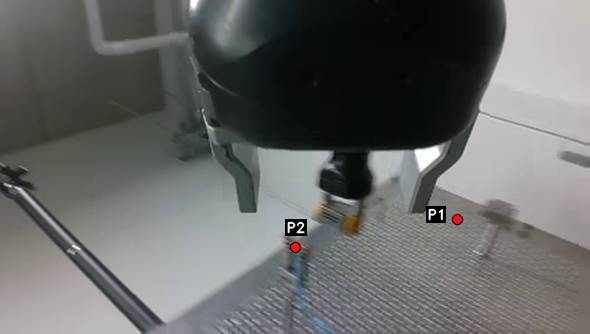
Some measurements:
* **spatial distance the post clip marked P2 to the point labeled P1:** 0.46 m
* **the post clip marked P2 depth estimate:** 0.47 m
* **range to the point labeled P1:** 0.81 m
